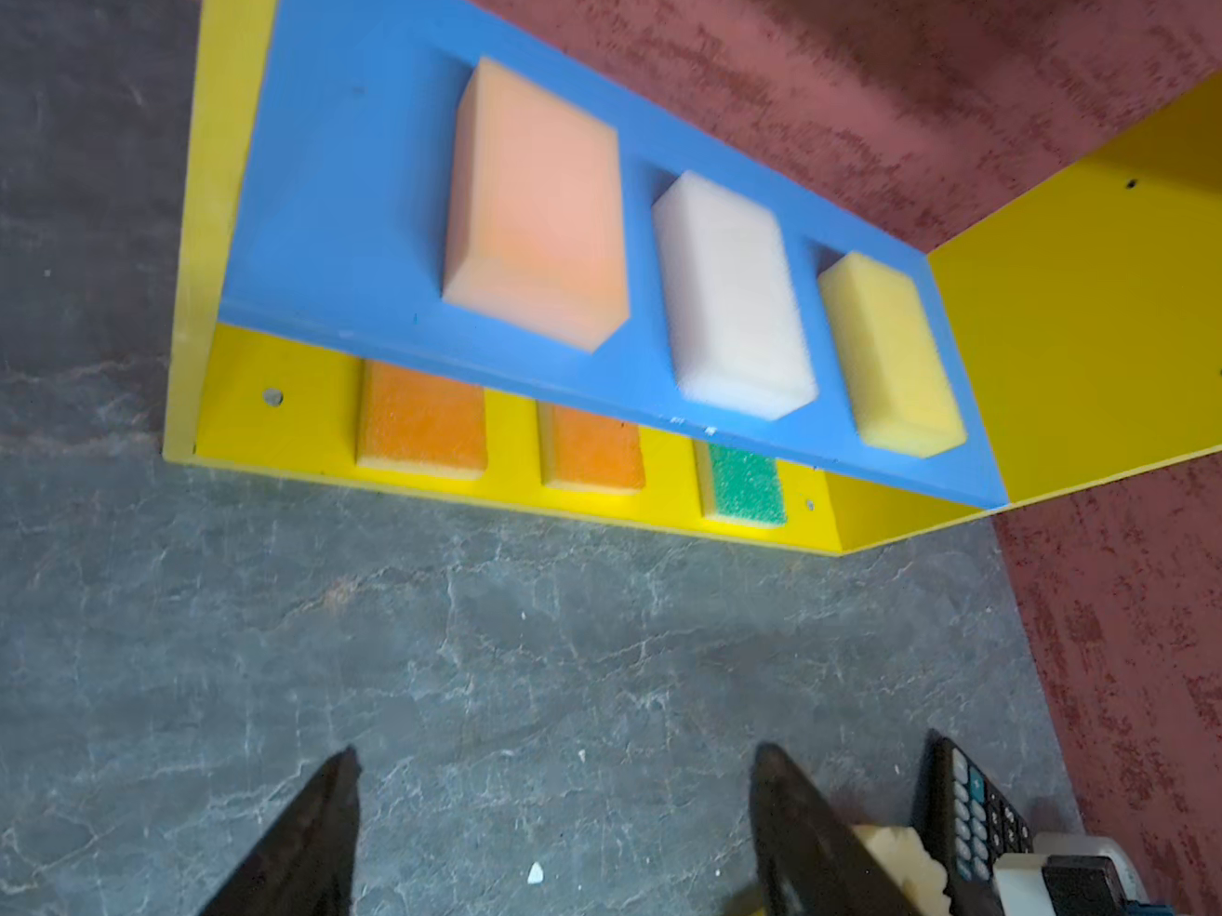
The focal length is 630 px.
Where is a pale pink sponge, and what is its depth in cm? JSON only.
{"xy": [534, 256], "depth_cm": 23.7}
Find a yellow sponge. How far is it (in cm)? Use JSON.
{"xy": [899, 388], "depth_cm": 35.6}
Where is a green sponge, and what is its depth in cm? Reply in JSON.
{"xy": [738, 477], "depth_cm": 46.8}
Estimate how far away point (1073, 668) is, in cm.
67.8
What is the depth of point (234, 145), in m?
0.15
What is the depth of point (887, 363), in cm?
36.0
